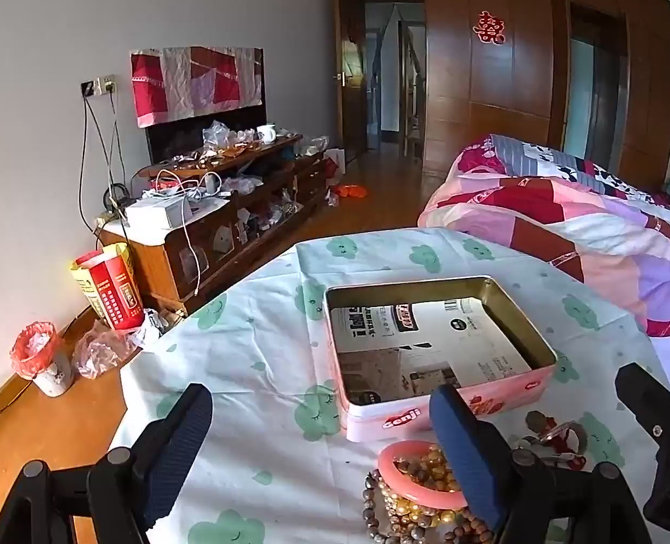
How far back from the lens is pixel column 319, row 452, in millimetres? 222
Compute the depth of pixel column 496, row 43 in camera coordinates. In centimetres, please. 215.5
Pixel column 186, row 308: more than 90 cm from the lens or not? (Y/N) Y
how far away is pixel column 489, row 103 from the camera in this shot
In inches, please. 98.1
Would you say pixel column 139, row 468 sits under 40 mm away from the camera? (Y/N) N
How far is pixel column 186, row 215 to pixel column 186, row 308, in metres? 0.372
